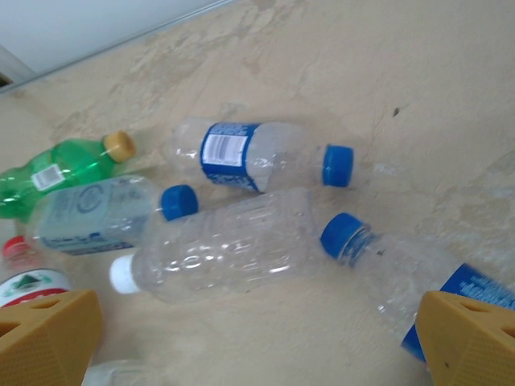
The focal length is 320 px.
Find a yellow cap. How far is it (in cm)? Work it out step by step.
Location: (118, 144)
Edge pixels: (113, 134), (126, 159)
Apparent size = sqrt((126 - 113)^2 + (159 - 134)^2) = 28 px
Real size: about 2.8 cm
Distance = focal length * real size / apparent size = 320 * 2.8 / 28 = 32.0 cm
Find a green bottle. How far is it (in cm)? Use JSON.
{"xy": [76, 162], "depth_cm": 31.3}
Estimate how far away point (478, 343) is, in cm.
6.9
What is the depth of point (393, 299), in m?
0.16
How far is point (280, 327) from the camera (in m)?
0.22
